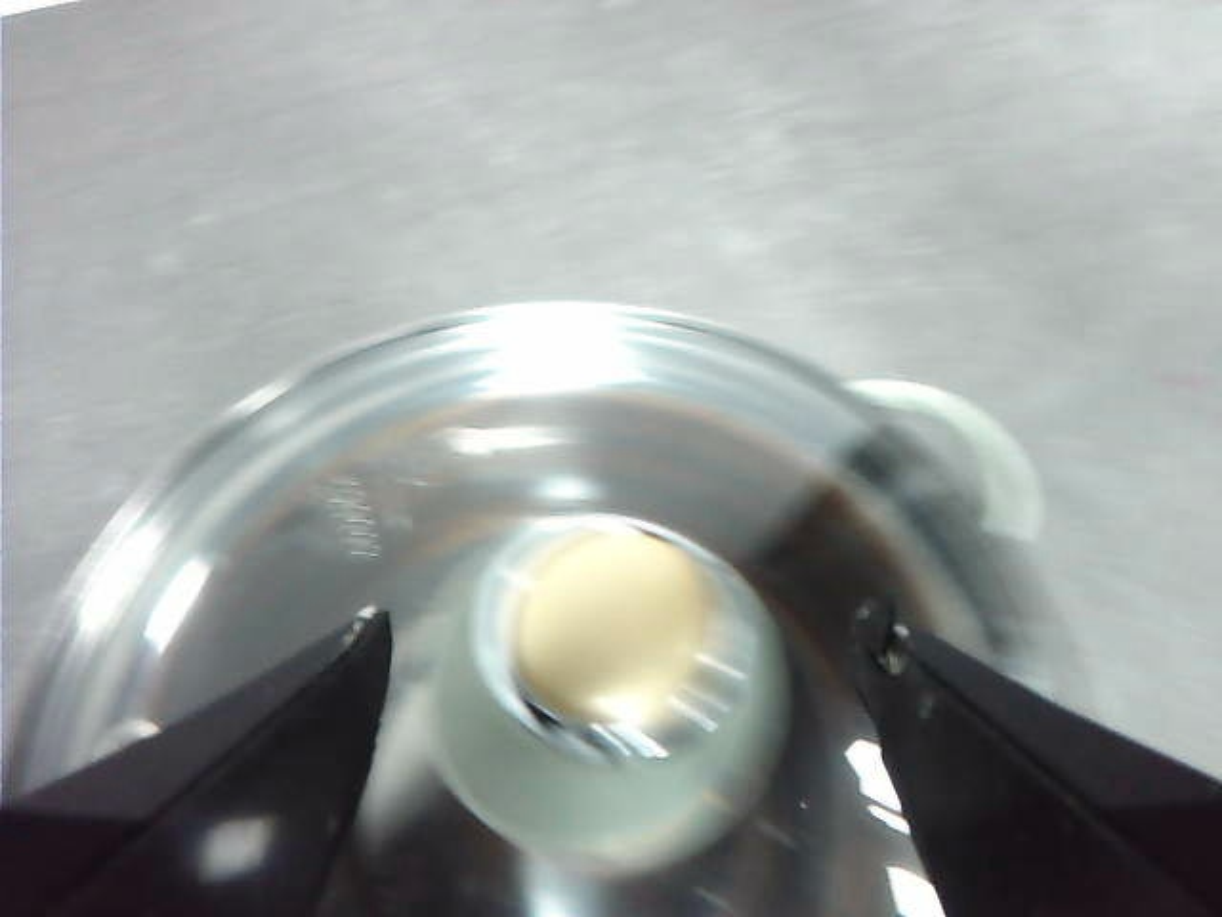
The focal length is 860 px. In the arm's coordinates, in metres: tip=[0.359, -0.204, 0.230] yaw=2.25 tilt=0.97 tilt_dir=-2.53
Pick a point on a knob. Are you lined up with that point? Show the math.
Knob: pixel (611, 688)
Spot straight below the gripper: (614, 683)
Gap right in the picture ≈ -0.001 m
Gap up in the picture ≈ -0.001 m
Picture right, in the arm's axes = (cos(yaw), sin(yaw)) = (cos(2.25), sin(2.25)) = (-0.628, 0.778)
Picture up, in the arm's axes = (-sin(yaw), cos(yaw)) = (-0.778, -0.628)
Move = gap right * picture right + gap up * picture up = -0.001 * (-0.628, 0.778) + (-0.001) * (-0.778, -0.628) = (0.001, 0.000) m
Goal = tip + move = (0.359, -0.204) + (0.001, 0.000) = (0.360, -0.204) m
Length of the move = sqrt(0.001^2 + 0.000^2) = 0.001 m
Lined up (within 0.02 m)? 0.001 < 0.02, so yes
